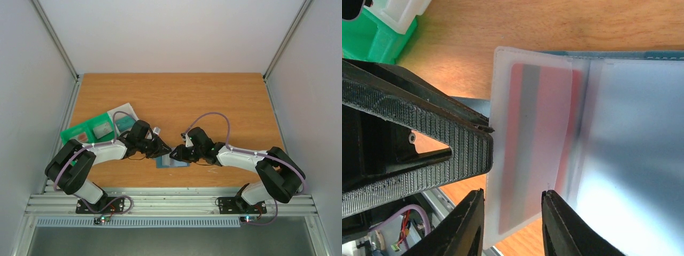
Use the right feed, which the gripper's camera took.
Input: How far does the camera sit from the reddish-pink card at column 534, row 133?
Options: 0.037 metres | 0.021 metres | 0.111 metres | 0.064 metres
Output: 0.111 metres
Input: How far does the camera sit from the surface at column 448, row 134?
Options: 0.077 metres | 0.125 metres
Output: 0.077 metres
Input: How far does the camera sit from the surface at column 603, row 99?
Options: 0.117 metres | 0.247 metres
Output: 0.117 metres
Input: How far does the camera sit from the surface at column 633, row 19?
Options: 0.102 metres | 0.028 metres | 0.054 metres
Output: 0.102 metres
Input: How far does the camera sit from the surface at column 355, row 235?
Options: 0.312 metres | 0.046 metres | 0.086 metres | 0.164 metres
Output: 0.312 metres
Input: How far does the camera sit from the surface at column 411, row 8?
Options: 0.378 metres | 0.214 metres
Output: 0.214 metres
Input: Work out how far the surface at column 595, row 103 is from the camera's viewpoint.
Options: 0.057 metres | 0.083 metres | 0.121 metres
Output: 0.121 metres
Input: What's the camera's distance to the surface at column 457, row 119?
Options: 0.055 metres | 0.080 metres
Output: 0.080 metres
